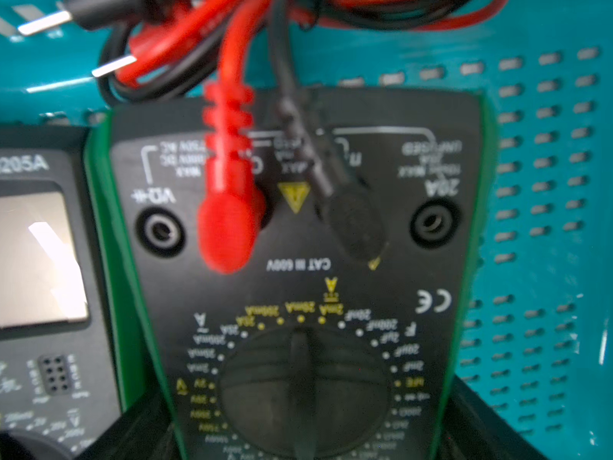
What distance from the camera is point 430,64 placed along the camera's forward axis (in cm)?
9.6

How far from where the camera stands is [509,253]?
116 mm

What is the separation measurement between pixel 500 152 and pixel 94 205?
145 millimetres

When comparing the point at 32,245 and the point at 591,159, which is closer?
the point at 32,245

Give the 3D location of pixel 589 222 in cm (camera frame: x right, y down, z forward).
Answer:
(12.3, -0.3, 11.4)

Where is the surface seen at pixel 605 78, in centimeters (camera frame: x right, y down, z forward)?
(11.7, -5.5, 10.1)

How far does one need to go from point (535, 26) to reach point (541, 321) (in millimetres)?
117

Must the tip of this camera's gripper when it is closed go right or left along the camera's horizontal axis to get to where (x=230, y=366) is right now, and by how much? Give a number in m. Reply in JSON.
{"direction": "left", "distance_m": 0.018}

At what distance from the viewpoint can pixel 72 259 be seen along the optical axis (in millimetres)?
74

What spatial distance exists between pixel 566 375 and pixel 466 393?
4.41 inches

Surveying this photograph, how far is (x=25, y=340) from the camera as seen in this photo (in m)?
0.076

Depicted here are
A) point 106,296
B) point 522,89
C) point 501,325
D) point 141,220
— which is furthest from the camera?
point 501,325

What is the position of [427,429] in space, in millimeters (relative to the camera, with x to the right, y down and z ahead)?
(30, 46, 65)

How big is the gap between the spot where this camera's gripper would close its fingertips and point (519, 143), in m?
0.120

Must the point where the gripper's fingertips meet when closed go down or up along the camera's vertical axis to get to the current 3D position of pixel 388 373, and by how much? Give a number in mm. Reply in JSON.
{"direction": "up", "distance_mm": 17}

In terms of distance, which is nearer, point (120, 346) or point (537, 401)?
point (120, 346)

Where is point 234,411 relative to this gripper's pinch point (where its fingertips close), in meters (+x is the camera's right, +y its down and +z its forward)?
(-0.018, -0.006, -0.030)

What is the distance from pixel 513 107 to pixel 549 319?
0.093m

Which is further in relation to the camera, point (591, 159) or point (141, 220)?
point (591, 159)

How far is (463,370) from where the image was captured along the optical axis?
126 mm

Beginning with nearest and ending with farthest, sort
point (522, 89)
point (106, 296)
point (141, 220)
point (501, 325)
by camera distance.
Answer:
1. point (141, 220)
2. point (106, 296)
3. point (522, 89)
4. point (501, 325)

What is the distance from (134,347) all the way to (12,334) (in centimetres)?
3.4

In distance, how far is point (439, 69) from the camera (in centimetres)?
9.7

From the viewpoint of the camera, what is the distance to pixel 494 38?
9.4 centimetres

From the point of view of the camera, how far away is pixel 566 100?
102 mm

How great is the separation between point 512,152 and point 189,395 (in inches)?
5.46

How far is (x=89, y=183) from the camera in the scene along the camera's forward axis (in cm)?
7.1
